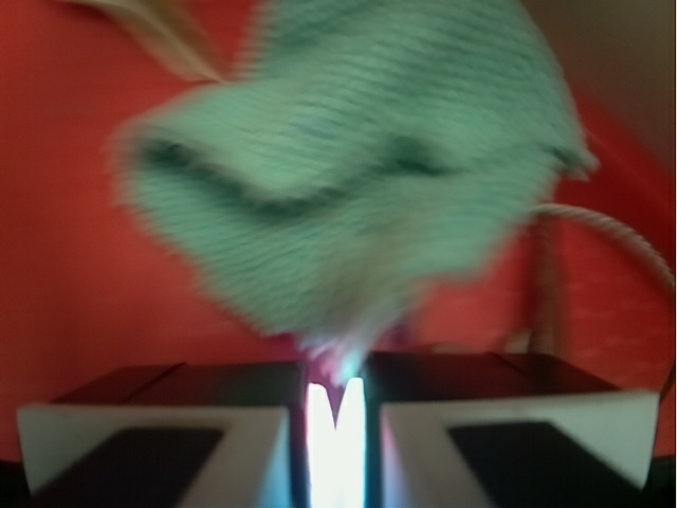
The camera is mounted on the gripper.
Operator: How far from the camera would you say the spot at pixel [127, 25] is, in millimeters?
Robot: 101mm
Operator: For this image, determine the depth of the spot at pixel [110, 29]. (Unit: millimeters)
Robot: 100mm
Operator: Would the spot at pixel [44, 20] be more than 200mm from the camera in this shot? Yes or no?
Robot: No
